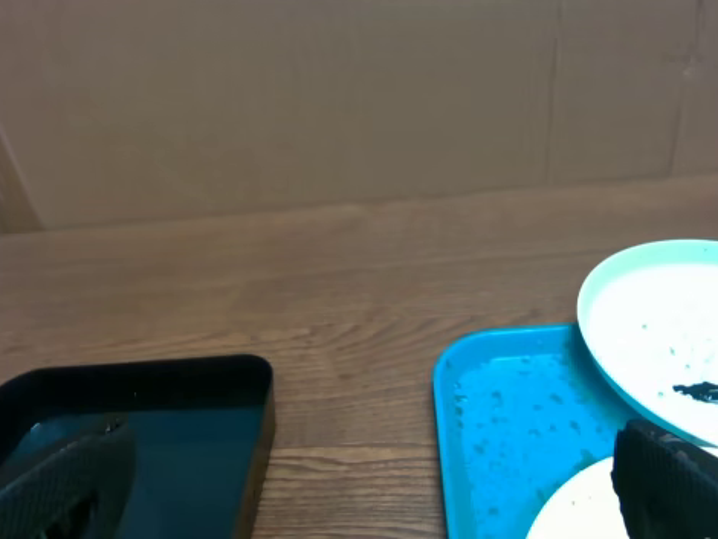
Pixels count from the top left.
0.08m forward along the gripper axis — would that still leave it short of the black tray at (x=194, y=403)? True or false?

True.

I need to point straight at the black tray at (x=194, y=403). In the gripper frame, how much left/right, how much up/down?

Left 12.0cm, then down 15.6cm.

